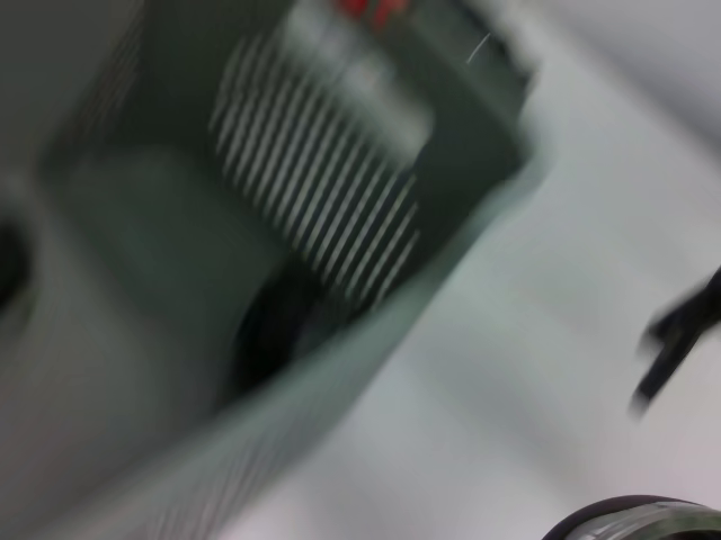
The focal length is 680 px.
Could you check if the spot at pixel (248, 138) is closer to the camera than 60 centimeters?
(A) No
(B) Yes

B

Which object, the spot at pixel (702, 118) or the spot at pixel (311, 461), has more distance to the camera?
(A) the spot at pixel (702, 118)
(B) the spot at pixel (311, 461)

A

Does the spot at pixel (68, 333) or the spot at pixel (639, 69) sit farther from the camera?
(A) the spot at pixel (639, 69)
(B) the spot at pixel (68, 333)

A

